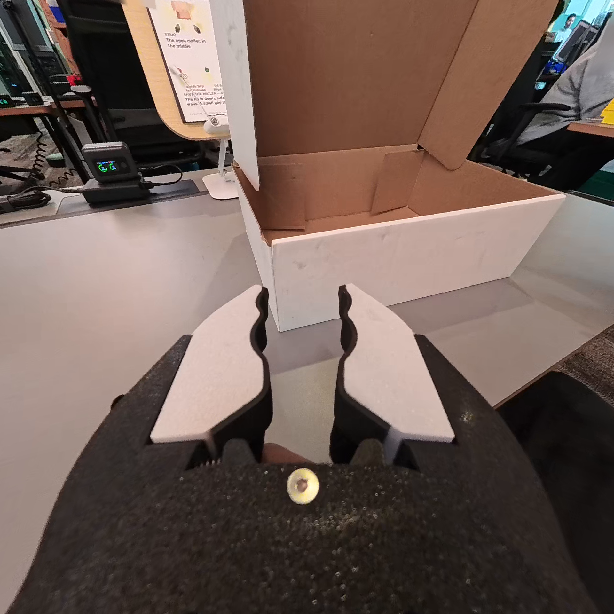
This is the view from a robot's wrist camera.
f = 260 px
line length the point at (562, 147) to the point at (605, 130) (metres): 0.421
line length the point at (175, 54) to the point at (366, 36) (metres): 0.294
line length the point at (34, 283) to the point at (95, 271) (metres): 0.068
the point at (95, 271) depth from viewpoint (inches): 13.7
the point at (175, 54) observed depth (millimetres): 392
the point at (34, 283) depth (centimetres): 32.8
